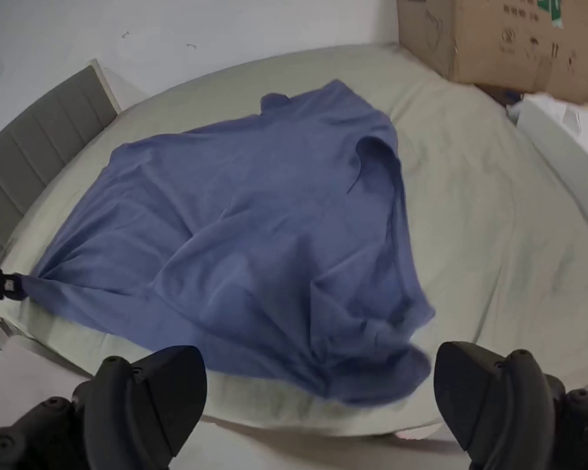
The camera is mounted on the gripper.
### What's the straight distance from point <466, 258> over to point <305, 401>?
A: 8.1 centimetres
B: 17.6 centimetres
B

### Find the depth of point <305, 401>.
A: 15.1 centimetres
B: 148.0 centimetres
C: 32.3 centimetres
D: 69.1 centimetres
A

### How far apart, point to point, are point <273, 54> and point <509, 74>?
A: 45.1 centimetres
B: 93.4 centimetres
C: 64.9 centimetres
B

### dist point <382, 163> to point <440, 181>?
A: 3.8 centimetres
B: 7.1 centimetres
B

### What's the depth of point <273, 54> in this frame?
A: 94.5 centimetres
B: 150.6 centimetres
A

